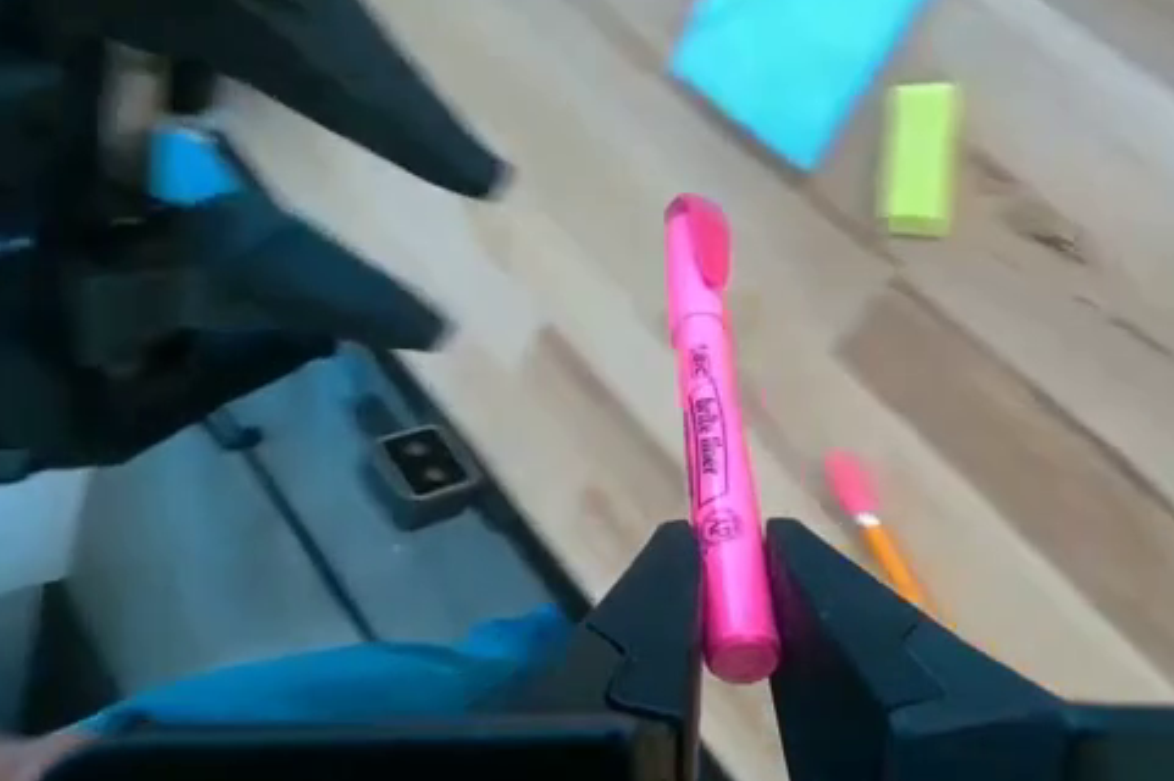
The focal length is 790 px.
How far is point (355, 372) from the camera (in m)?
0.464
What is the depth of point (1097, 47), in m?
0.241
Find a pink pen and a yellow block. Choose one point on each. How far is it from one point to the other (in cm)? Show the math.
Pink pen: at (738, 611), depth ~ 9.1 cm
Yellow block: at (923, 103), depth ~ 27.0 cm
Offset in the image plane ~ 15.4 cm
Depth offset = 27.0 - 9.1 = 17.9 cm
Distance = sqrt(offset in the image plane**2 + depth offset**2) = sqrt(15.4**2 + 17.9**2) = 23.6 cm
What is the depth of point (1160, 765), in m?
0.035
